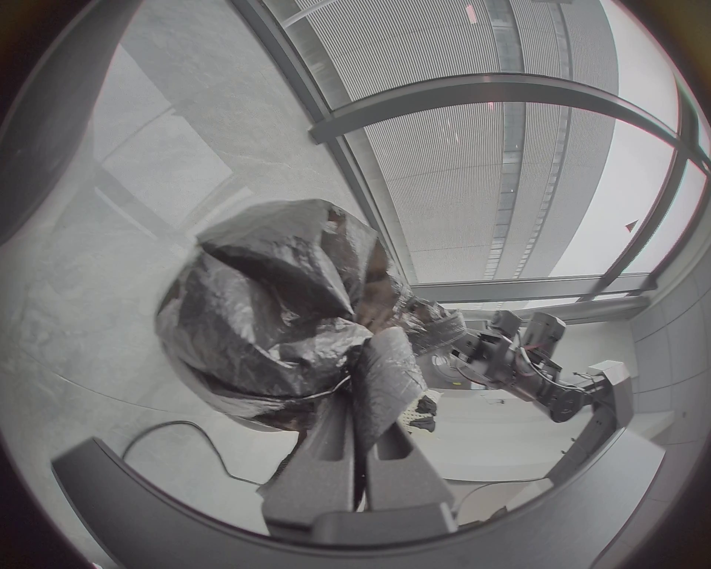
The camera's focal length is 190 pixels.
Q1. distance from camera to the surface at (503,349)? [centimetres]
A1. 19.0 cm

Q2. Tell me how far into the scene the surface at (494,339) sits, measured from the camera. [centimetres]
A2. 20.2 cm

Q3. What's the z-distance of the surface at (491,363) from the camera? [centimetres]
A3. 19.6 cm

